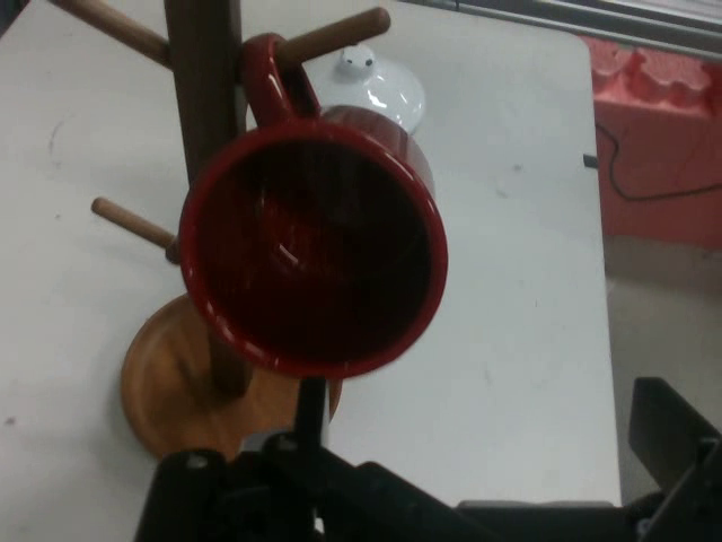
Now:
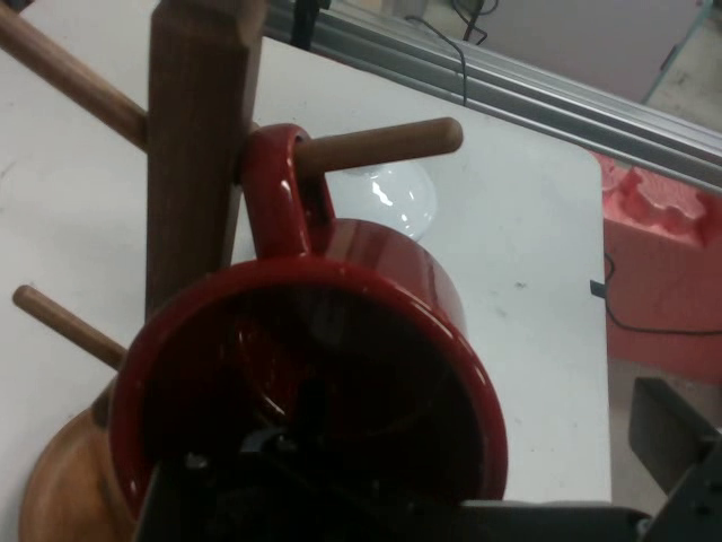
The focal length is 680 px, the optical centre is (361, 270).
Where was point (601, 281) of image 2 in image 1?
[594, 154]
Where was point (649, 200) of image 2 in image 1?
[654, 78]
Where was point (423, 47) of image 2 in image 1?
out of view
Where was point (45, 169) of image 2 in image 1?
[86, 124]
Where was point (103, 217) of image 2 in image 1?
[142, 158]
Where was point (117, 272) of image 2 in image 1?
[163, 202]
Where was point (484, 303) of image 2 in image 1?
[485, 188]
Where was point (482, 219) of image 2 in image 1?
[478, 114]
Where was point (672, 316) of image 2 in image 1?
[692, 190]
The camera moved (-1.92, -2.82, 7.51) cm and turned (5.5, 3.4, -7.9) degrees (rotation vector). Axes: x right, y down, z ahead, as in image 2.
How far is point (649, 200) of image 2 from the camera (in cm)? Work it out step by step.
In image 1: (654, 78)
Lens distortion: small
Corrected for the turn = (654, 78) rotated by (-5.5, -3.4, 7.9) degrees = (620, 188)
Parallax in x = 620 - 649 = -29 px
Pixels from centre = 620 - 361 = 259 px
Depth = (focal length * move right - pixels from centre * move ahead) / parallax = (680 * (-1.92) - 259 * 7.51) / (-29) = (-1305.6 - 1945.09) / (-29) = -3250.69 / (-29) = 112.1 cm
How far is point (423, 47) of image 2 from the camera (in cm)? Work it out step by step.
In image 1: out of view, so can't triangulate
Estimated depth: about 91.5 cm
